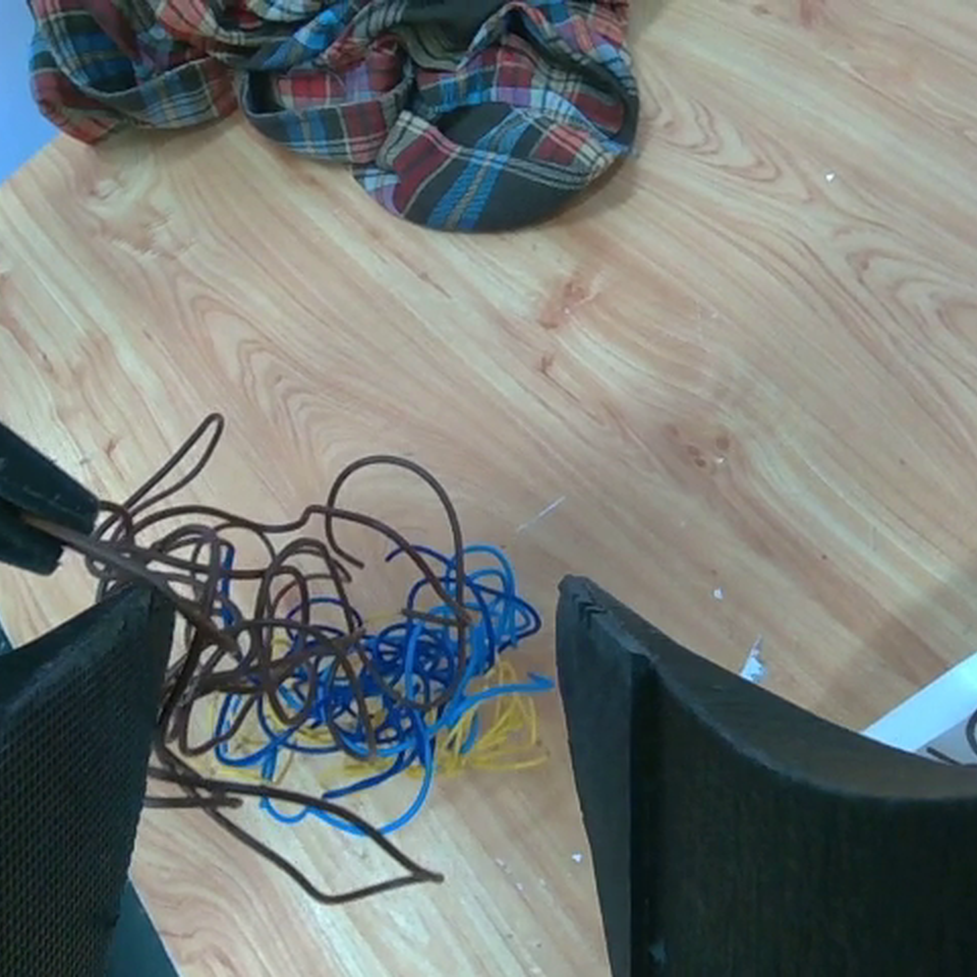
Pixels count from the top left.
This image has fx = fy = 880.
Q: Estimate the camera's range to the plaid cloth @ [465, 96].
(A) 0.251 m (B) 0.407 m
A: B
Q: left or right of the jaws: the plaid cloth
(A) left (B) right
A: B
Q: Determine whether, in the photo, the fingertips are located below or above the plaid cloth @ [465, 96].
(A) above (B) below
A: B
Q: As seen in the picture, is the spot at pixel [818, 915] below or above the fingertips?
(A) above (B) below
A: B
